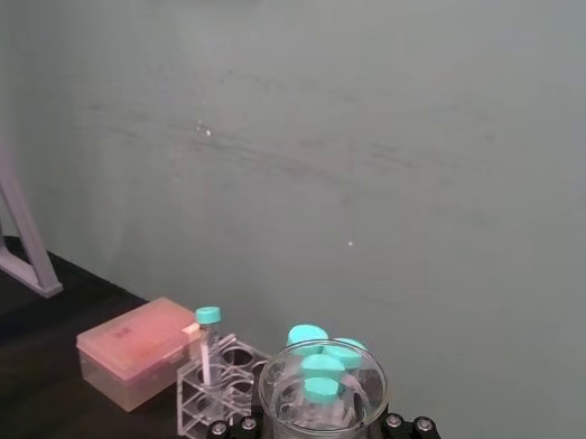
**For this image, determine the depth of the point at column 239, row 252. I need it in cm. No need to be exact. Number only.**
87

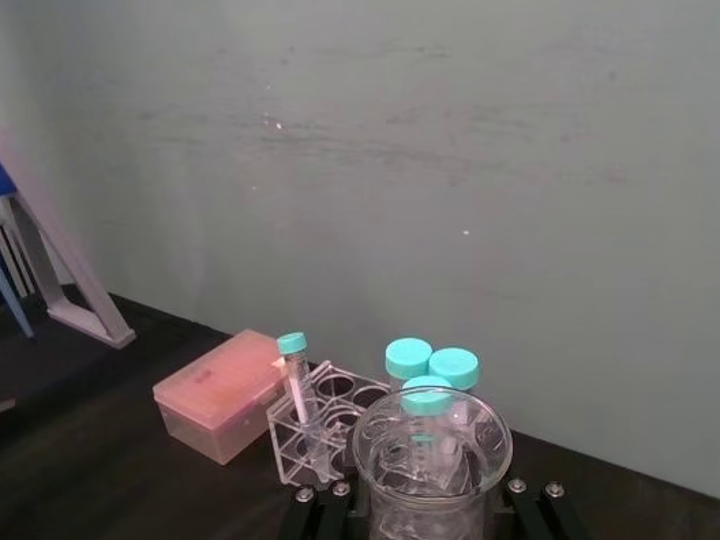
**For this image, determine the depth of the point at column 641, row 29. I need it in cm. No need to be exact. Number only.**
53

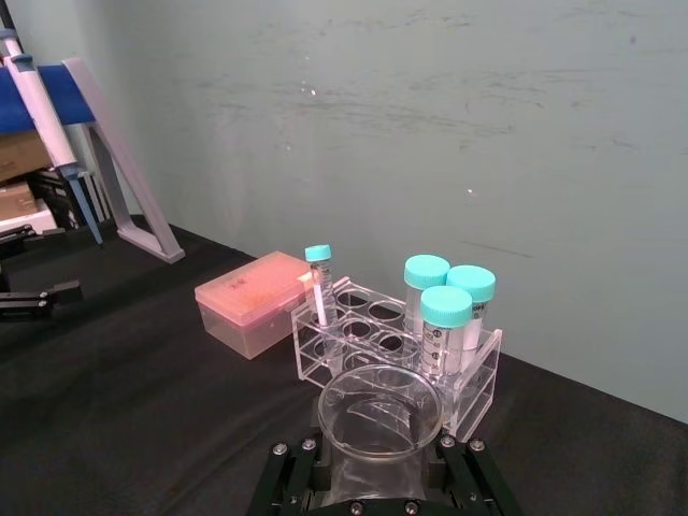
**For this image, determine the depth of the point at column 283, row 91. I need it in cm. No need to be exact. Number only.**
85

